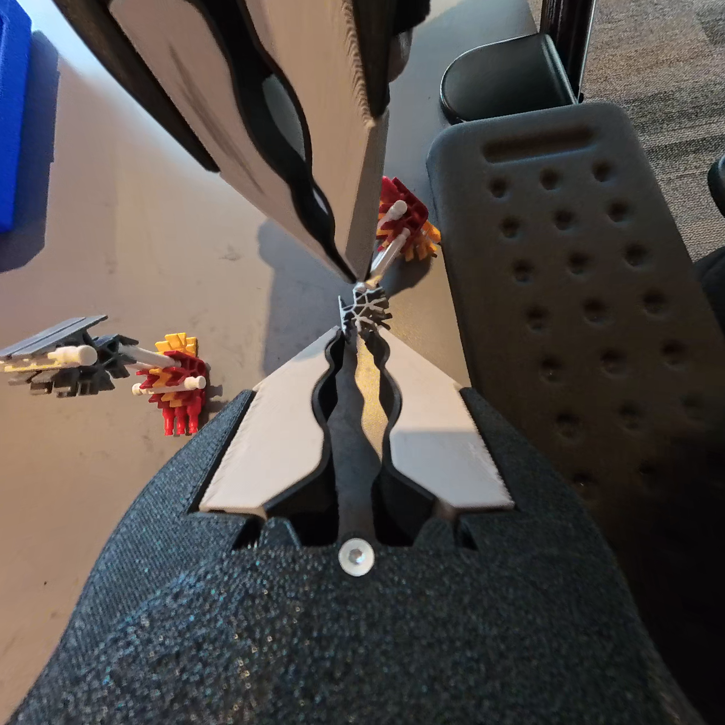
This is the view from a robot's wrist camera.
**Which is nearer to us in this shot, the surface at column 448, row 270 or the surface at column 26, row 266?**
the surface at column 448, row 270

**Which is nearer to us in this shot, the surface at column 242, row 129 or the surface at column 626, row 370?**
the surface at column 242, row 129

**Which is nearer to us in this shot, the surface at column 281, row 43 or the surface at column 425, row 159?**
the surface at column 281, row 43

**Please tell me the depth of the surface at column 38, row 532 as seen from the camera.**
about 6 inches

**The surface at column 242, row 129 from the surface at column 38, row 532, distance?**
about 8 inches

